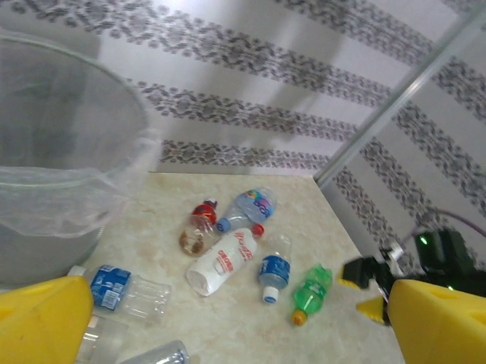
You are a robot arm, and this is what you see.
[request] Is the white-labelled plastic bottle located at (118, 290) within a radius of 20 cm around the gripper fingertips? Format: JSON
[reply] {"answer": false}
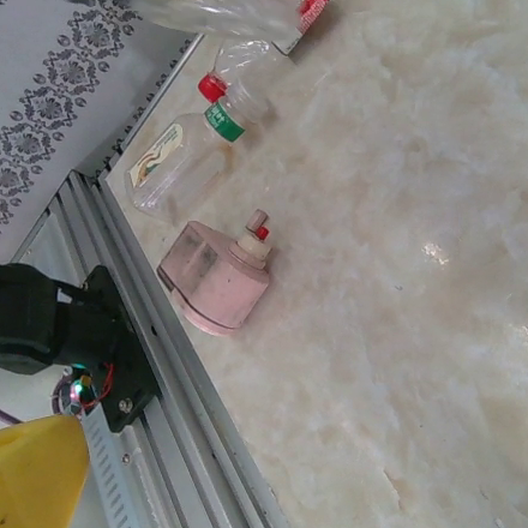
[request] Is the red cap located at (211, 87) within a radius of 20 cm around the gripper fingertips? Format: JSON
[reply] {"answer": false}
